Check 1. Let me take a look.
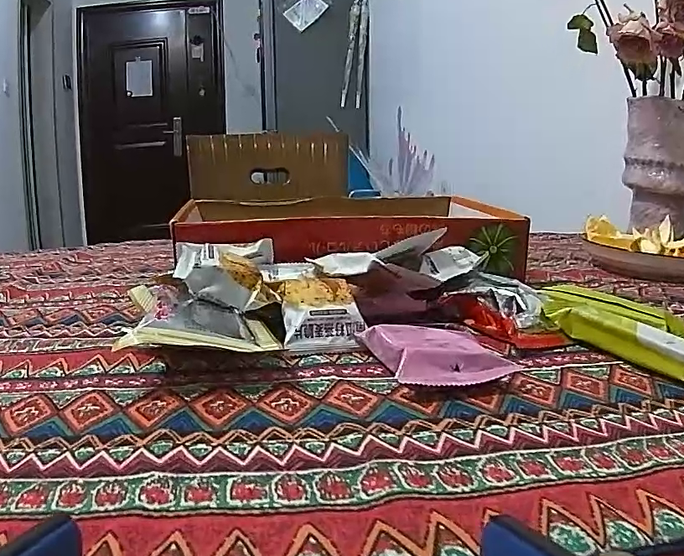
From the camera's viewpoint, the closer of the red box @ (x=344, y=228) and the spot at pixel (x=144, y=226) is the red box @ (x=344, y=228).
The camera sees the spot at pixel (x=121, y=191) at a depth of 473 centimetres.
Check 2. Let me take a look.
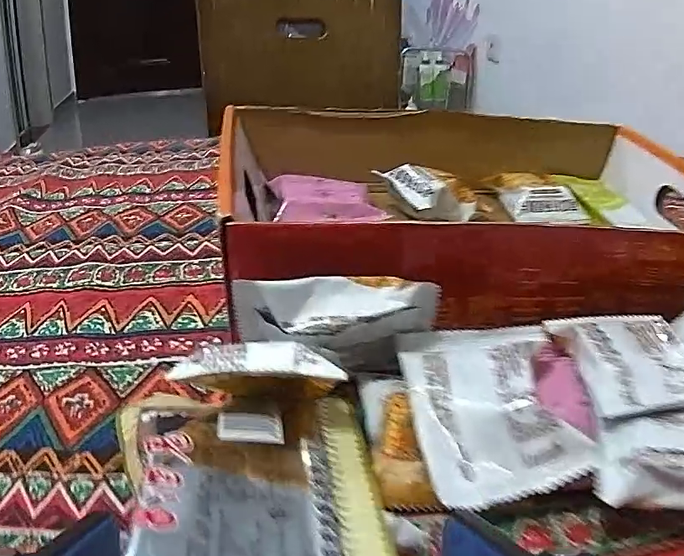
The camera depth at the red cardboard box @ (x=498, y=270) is 27 centimetres.
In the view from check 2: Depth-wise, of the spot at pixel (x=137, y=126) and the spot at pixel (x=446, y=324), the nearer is the spot at pixel (x=446, y=324).
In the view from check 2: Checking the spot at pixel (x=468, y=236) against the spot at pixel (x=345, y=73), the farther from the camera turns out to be the spot at pixel (x=345, y=73).
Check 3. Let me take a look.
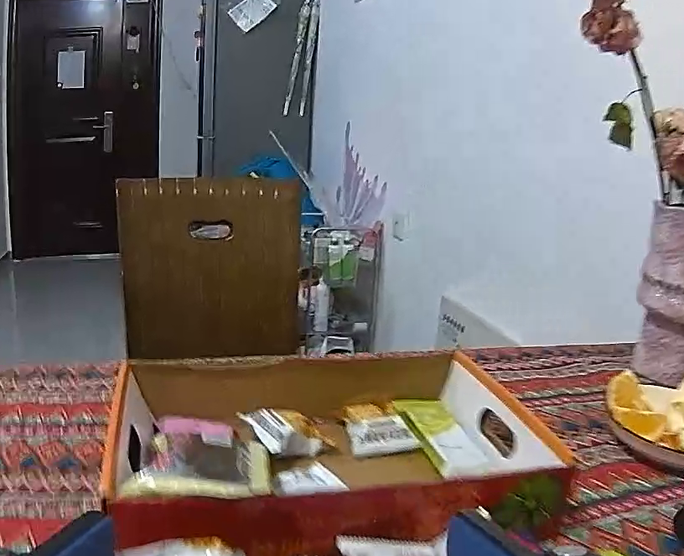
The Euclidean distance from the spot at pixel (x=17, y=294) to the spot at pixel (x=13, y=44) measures 199 centimetres.
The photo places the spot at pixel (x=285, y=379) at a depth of 57 centimetres.
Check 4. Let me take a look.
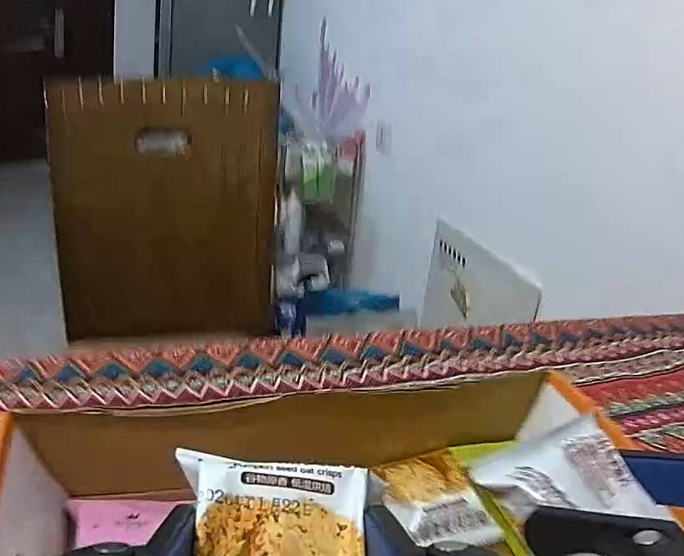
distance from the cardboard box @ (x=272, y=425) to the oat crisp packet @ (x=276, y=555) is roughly 20 centimetres
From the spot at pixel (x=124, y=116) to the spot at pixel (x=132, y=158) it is 7 centimetres.
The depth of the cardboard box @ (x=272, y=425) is 33 centimetres.
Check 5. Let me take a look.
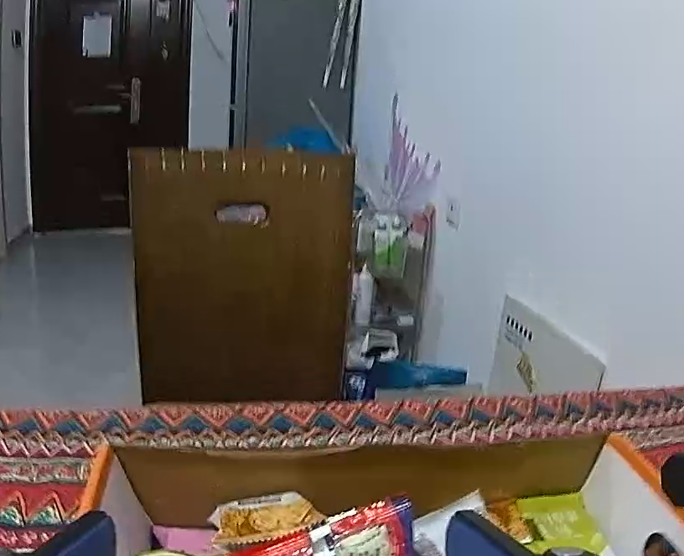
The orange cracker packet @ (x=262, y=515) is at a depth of 31 centimetres.
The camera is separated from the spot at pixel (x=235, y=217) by 105 centimetres.
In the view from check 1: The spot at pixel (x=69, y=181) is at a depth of 443 centimetres.
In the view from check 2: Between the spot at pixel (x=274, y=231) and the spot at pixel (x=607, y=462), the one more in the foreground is the spot at pixel (x=607, y=462).
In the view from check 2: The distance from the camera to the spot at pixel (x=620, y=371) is 23 centimetres.
